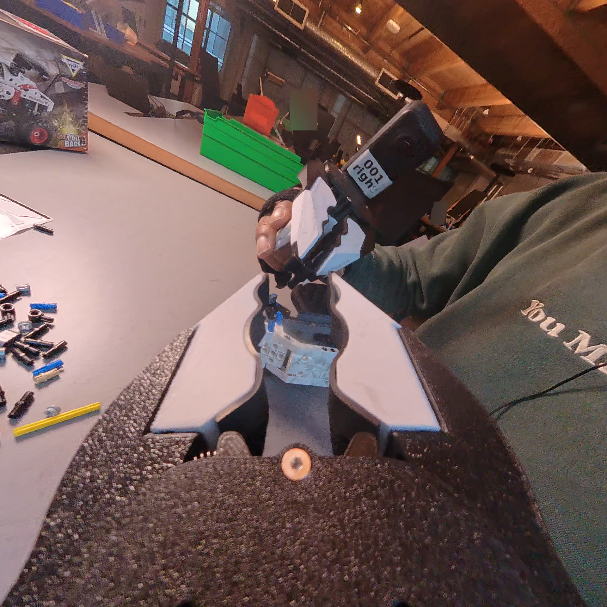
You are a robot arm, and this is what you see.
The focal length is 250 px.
I'm wondering how far point (320, 327) is from point (279, 274). (Unit: metres) Leave out the unit.

0.070

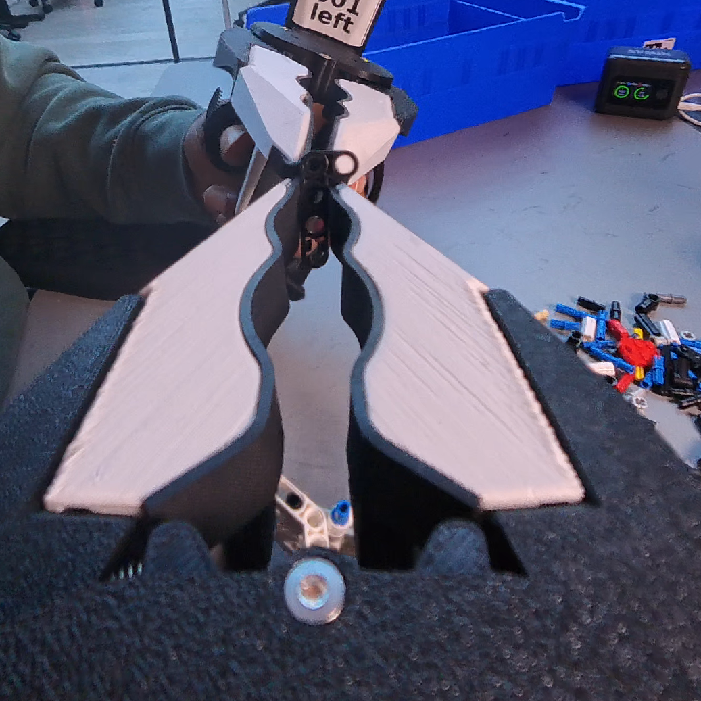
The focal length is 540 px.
I'm wondering how far point (424, 51) is from point (389, 117). (Unit: metres) Leave out the unit.

0.295

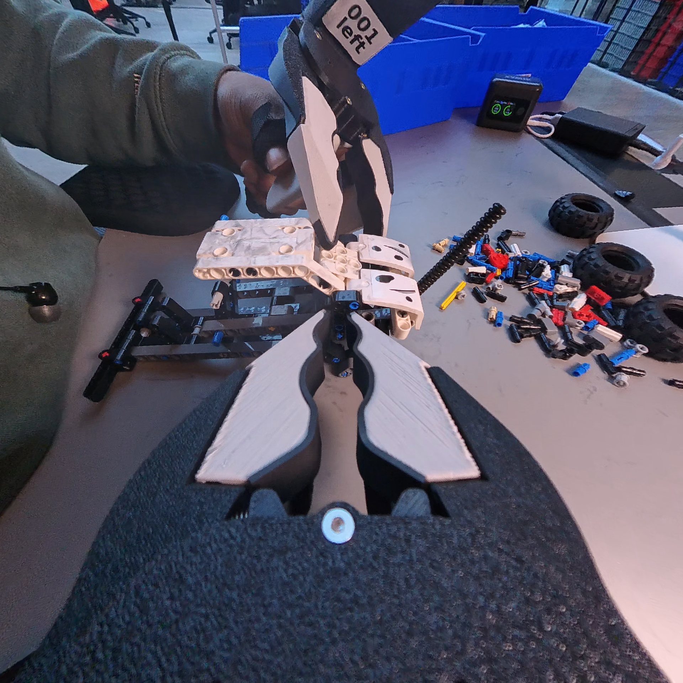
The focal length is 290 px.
I'm wondering how far point (624, 337) is from point (45, 622). (Unit: metres) Leave out the unit.

0.386

